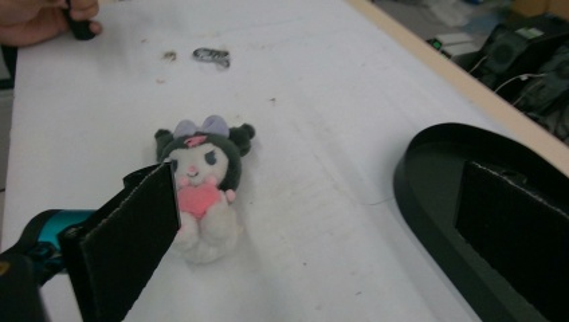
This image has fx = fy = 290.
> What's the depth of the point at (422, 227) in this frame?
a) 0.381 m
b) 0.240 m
b) 0.240 m
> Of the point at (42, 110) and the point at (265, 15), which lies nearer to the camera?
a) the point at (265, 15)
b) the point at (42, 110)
b) the point at (42, 110)
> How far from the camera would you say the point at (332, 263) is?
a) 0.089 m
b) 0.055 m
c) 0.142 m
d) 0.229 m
d) 0.229 m
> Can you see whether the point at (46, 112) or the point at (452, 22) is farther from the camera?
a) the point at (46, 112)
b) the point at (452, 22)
b) the point at (452, 22)
